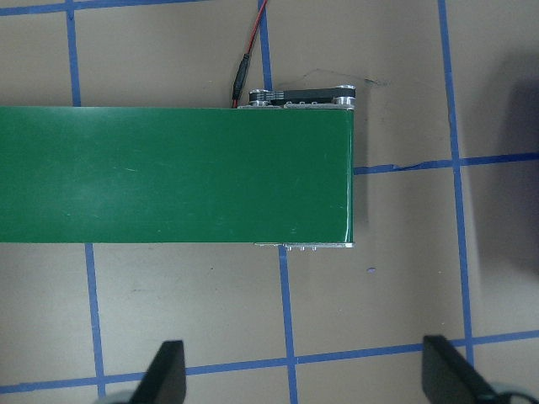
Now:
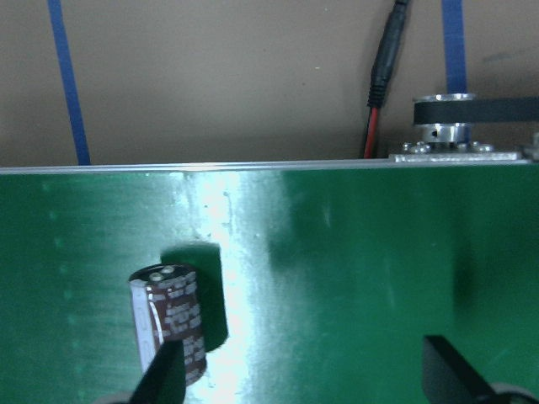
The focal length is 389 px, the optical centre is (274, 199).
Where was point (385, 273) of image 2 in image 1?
[236, 152]
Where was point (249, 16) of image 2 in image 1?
[179, 55]
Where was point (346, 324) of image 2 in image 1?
[221, 174]
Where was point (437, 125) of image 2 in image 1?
[257, 101]
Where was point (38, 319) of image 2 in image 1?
[61, 186]
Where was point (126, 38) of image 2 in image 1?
[112, 58]
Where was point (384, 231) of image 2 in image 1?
[236, 134]
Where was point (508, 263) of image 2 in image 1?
[279, 145]
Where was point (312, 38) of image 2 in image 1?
[208, 68]
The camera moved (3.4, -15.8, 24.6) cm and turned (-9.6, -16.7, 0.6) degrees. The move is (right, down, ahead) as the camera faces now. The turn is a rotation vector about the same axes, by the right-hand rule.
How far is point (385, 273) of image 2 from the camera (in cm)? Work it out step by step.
In image 1: (236, 152)
Lens distortion: small
With the camera's turn undone = (236, 152) rotated by (9.6, 16.7, -0.6) degrees = (351, 82)
Disparity in y = 82 − 273 = -191 px
Pixels from centre = 82 − 199 = -117 px
Depth = (focal length × move down − pixels from centre × move ahead) / disparity = (389 × (-15.8) − (-117) × 24.6) / (-191) = (-6146.2 − (-2878.2)) / (-191) = -3268 / (-191) = 17.1 cm
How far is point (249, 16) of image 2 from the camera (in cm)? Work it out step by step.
In image 1: (179, 55)
Lens distortion: small
With the camera's turn undone = (179, 55) rotated by (9.6, 16.7, -0.6) degrees = (290, -19)
Disparity in x = 290 − 249 = 41 px
Pixels from centre = 290 − 274 = 16 px
Depth = (focal length × move right − pixels from centre × move ahead) / disparity = (389 × 3.4 − 16 × 24.6) / 41 = (1322.6 − 393.6) / 41 = 929 / 41 = 22.7 cm
